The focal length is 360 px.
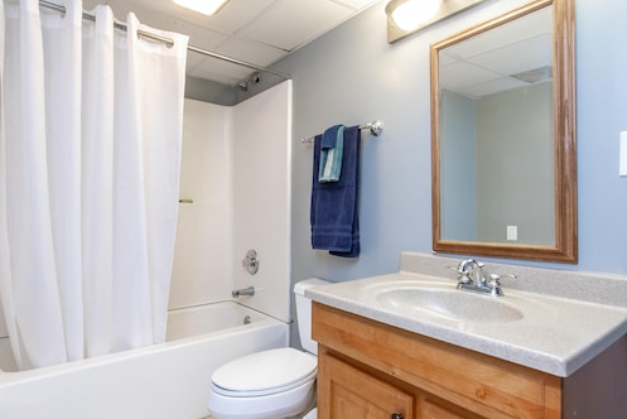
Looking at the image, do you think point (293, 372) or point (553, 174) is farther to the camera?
point (293, 372)

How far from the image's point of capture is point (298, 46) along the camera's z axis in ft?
7.18

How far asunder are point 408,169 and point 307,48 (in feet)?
3.46

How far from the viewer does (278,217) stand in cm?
233

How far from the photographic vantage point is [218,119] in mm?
2795

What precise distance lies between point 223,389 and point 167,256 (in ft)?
2.58

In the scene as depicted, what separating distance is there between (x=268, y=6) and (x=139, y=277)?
1469mm

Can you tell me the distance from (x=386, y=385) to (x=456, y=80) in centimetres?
114

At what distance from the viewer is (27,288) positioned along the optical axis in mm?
1521

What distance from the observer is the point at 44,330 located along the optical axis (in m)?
1.56

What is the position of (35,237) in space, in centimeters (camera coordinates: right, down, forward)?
(-119, 12, 151)

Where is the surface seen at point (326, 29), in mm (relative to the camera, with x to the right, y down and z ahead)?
(65, -974, 1998)

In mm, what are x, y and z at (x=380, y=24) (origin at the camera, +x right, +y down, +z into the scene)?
(310, -863, 1728)

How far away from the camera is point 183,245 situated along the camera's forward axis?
2629mm

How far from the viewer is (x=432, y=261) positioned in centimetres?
148

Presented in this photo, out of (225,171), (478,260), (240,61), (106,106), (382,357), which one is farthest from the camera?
(225,171)

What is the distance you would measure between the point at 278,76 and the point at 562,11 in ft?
5.27

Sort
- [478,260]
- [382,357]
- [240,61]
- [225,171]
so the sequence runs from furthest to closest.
[225,171]
[240,61]
[478,260]
[382,357]

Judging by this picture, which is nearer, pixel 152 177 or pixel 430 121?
pixel 430 121

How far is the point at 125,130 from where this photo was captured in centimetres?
174

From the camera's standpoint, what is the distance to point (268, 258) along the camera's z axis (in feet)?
7.91

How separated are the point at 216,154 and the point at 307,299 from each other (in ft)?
4.90

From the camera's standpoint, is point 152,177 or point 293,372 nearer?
point 293,372
